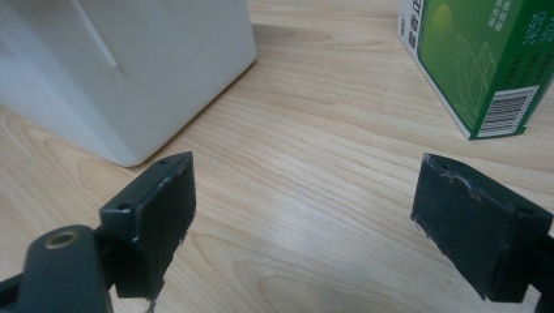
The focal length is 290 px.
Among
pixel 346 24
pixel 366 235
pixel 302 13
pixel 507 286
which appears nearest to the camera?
pixel 507 286

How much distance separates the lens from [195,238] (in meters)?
0.15

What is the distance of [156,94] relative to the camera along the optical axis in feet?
0.59

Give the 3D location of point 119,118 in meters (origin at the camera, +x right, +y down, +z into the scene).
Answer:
(-0.092, -0.022, 0.166)

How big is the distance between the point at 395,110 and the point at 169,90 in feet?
0.50

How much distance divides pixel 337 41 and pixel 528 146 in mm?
176

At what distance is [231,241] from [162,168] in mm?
75

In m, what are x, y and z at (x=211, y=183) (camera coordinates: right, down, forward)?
(-0.040, 0.017, 0.174)

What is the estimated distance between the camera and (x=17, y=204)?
0.19 m

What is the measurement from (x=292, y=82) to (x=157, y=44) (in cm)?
10.6

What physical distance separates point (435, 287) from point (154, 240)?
0.359ft

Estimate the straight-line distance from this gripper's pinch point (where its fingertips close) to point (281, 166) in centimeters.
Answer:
6.1

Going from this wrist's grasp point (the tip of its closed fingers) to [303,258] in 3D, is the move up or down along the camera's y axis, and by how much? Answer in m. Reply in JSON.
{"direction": "down", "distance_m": 0.041}

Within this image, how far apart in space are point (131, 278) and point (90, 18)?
0.432ft

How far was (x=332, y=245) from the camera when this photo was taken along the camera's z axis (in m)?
0.13

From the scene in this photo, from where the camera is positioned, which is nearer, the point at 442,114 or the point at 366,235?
the point at 366,235

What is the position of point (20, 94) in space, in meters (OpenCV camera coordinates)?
(-0.172, -0.042, 0.190)

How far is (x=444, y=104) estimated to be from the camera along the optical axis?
183mm

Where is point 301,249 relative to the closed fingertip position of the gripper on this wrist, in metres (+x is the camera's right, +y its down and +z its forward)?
(0.003, 0.038, 0.023)

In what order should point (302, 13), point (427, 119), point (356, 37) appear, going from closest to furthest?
point (427, 119) → point (356, 37) → point (302, 13)

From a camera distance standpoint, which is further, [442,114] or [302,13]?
[302,13]

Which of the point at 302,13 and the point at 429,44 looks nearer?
the point at 429,44

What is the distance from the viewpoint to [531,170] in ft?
0.47

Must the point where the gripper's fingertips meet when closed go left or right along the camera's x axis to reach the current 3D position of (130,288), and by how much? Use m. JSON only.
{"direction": "left", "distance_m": 0.044}

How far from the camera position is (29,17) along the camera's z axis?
119 mm

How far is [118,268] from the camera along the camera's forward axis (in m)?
0.07

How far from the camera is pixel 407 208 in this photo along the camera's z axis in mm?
140
